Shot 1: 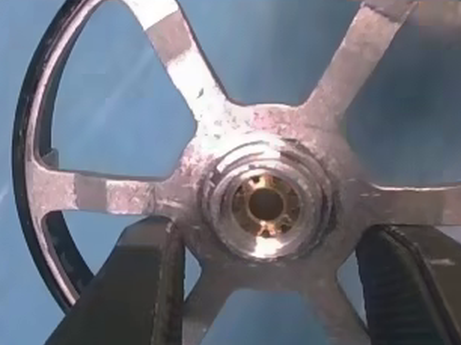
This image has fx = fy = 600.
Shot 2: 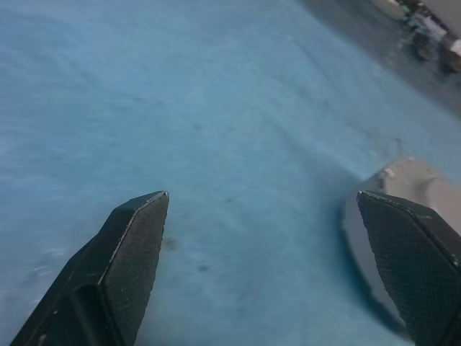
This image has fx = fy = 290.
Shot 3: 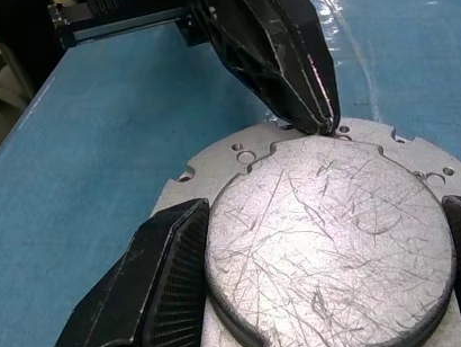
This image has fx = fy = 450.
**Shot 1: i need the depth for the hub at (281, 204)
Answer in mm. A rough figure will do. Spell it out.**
ninety-one millimetres

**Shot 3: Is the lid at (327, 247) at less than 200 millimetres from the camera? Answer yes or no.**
yes

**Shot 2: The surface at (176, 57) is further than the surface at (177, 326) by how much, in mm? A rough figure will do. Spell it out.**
eighty-seven millimetres

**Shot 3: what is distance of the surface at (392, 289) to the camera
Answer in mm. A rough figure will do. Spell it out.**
seventy-eight millimetres

